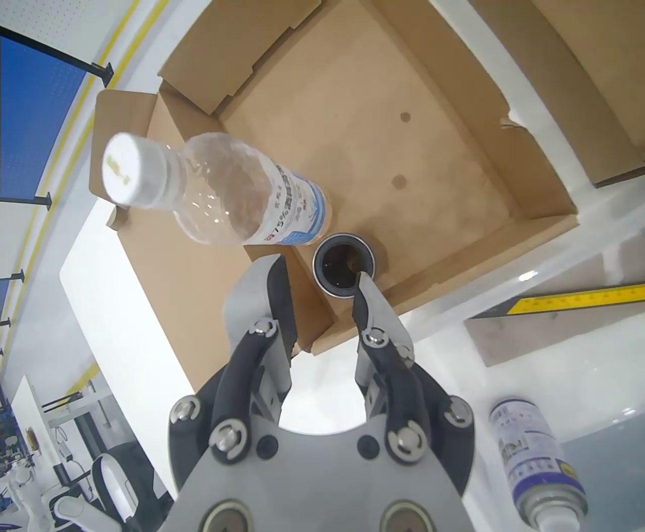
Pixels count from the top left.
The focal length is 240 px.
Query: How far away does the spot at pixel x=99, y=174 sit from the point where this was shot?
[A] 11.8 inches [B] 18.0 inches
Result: [A]
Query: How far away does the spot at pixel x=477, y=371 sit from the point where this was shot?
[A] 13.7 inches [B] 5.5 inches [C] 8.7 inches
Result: [C]
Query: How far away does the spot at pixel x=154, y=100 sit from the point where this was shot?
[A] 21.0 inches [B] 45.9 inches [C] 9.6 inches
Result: [C]
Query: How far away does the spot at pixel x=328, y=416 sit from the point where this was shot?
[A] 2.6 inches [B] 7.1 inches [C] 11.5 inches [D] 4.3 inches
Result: [C]
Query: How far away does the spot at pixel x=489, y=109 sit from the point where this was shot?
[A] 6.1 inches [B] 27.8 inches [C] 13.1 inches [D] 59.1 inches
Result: [A]
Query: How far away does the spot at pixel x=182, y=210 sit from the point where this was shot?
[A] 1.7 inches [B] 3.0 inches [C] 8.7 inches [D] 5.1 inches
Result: [D]
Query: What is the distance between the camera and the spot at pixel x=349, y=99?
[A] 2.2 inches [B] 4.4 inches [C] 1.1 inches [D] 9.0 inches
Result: [D]
